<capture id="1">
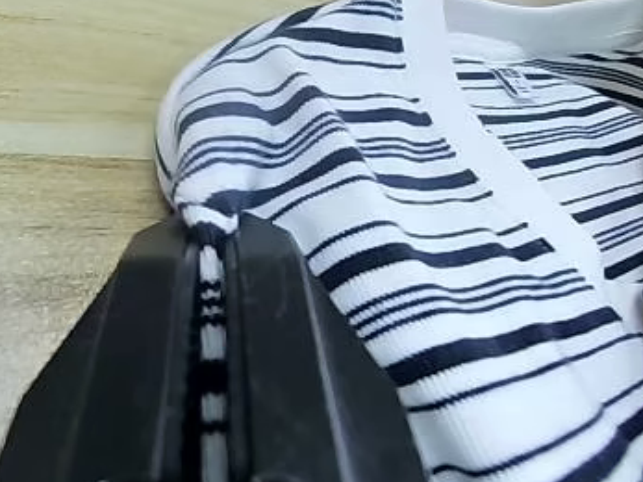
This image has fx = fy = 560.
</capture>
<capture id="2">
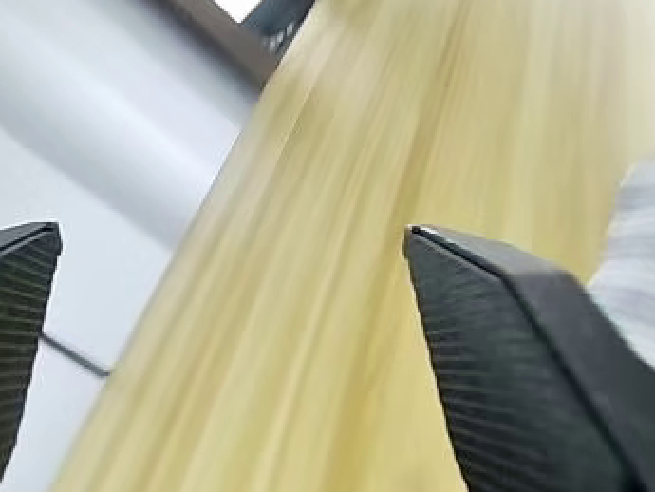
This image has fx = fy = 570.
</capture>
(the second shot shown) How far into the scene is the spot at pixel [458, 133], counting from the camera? The spot at pixel [458, 133] sits about 24.4 inches away.
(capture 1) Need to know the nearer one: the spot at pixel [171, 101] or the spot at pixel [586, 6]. the spot at pixel [171, 101]
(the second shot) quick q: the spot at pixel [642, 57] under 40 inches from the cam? Yep.
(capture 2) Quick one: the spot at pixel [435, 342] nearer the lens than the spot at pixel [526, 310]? Nope.
